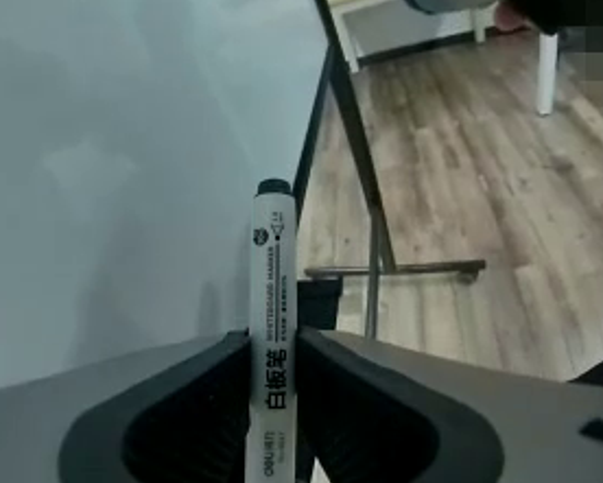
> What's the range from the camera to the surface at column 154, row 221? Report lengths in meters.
around 0.137 metres
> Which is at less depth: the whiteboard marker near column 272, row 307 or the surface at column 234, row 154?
the whiteboard marker near column 272, row 307
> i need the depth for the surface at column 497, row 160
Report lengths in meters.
around 1.293 metres
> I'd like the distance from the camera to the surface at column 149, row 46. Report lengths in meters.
around 0.127 metres
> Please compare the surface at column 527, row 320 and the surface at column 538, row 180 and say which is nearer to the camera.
the surface at column 527, row 320
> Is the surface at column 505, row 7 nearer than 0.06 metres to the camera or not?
nope
